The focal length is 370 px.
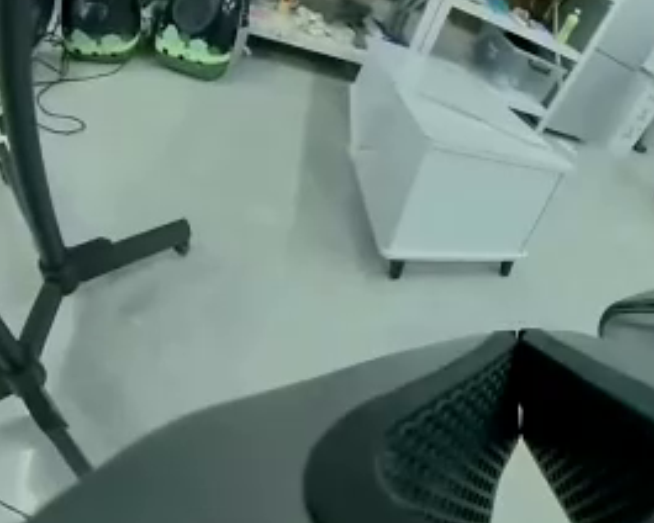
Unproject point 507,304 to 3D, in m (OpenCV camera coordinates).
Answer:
(0.526, 0.156, 1.084)

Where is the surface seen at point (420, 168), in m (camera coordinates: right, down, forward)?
(0.205, -0.209, 0.841)

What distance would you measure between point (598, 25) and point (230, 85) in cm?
200.0

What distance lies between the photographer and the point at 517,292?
3.687 feet

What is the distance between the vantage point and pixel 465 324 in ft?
3.34

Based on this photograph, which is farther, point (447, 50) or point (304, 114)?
point (447, 50)

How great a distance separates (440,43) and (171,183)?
6.224 ft

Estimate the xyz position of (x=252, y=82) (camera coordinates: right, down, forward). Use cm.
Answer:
(-36.2, -73.2, 160.2)

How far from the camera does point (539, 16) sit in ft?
6.21

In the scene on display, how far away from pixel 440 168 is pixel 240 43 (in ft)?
3.75

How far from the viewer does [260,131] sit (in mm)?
1389

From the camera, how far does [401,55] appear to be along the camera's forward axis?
1395mm

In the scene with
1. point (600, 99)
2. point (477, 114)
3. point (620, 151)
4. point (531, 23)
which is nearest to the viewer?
point (477, 114)

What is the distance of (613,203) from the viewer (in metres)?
1.70

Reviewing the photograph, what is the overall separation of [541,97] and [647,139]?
1.82 metres

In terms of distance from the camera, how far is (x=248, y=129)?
1382mm

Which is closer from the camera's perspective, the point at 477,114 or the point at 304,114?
the point at 477,114

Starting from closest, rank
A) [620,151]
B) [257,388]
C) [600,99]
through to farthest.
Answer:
1. [257,388]
2. [600,99]
3. [620,151]

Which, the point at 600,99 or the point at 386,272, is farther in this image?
the point at 600,99

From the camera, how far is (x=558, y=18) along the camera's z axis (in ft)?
5.81

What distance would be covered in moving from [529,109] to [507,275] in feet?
4.47

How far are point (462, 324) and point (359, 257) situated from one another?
34.3 centimetres

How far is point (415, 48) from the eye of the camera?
160.7 cm
